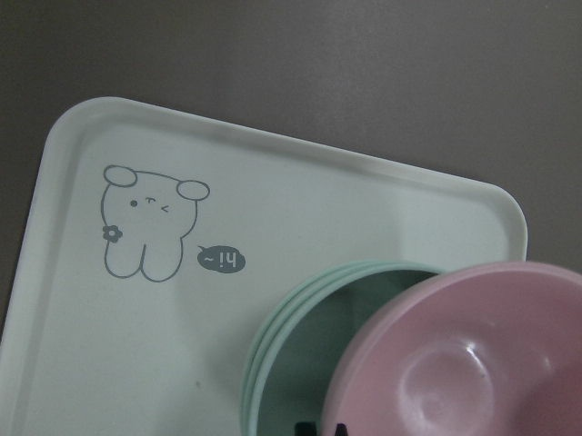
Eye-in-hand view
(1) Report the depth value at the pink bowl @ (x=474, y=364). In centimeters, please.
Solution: 21.0 cm.
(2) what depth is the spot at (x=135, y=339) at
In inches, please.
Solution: 9.3 in.
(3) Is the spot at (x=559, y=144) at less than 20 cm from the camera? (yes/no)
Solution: No.
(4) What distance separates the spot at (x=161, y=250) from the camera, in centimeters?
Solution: 24.3 cm.
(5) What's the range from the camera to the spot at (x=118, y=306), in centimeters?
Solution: 23.6 cm.
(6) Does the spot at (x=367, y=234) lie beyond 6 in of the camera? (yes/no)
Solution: Yes.
